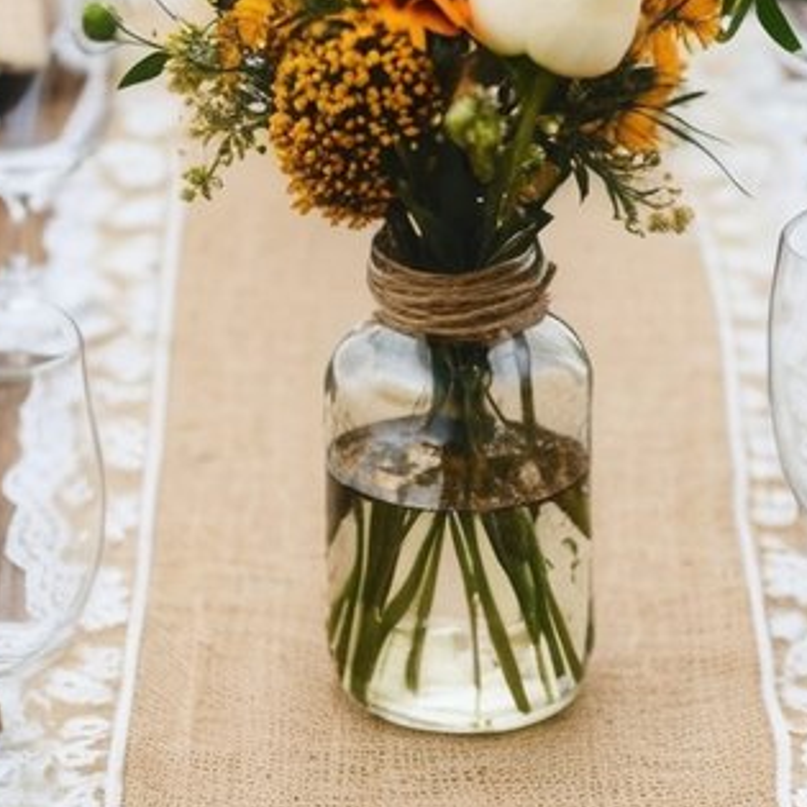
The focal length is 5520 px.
What is the depth value of the spot at pixel column 664, row 705?
Options: 5 feet | 10 feet
5 feet
Estimate the distance between the camera and the glass mason jar vase at pixel column 457, row 500.
Options: 3 feet | 5 feet
5 feet
Could you estimate how far the spot at pixel column 713, row 687 is from the camera?
Options: 8 feet | 5 feet
5 feet
What's the camera depth reading for the spot at pixel column 475, row 265?
Options: 9 feet | 5 feet | 3 feet | 16 feet
5 feet
